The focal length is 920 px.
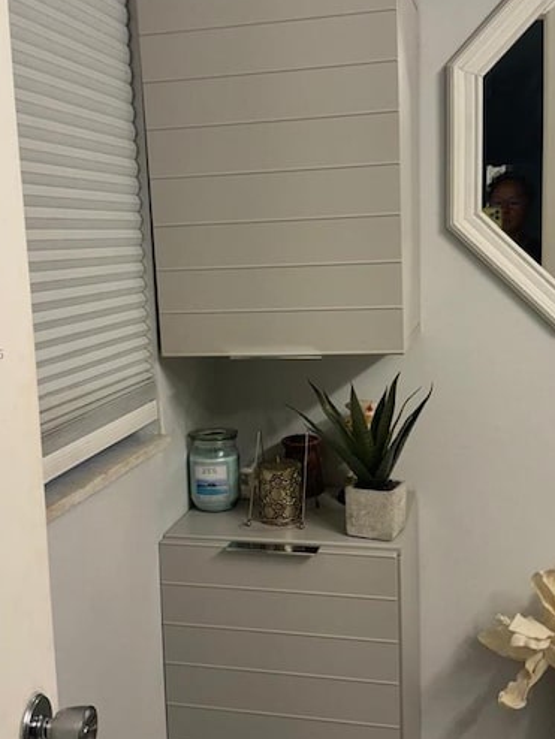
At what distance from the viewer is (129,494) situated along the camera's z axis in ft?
4.47

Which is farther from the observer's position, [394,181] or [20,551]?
[394,181]

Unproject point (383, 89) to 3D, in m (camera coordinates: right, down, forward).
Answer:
(0.15, -0.39, 1.29)

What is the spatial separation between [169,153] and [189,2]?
0.22 metres

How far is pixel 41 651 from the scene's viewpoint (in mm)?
819

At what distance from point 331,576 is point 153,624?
0.30 metres

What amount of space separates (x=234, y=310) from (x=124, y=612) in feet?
1.55

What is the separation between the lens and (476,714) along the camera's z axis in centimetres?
174

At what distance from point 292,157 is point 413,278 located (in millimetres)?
320

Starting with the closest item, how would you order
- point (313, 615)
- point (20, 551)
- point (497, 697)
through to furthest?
1. point (20, 551)
2. point (313, 615)
3. point (497, 697)

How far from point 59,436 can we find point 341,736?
0.70 metres

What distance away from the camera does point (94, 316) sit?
125 centimetres

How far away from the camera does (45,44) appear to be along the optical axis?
1114 millimetres

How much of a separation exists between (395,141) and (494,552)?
79 cm

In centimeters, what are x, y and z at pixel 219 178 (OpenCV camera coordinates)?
(-9, -28, 136)

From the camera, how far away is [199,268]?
4.60 ft

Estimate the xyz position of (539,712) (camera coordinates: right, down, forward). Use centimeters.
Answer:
(48, 63, 171)

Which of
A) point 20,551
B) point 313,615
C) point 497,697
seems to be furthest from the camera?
point 497,697

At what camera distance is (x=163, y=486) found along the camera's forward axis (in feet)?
4.92

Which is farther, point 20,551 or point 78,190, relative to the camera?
point 78,190

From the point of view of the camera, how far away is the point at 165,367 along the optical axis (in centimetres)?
149

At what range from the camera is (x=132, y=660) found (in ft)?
4.55

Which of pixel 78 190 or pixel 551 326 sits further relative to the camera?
pixel 551 326
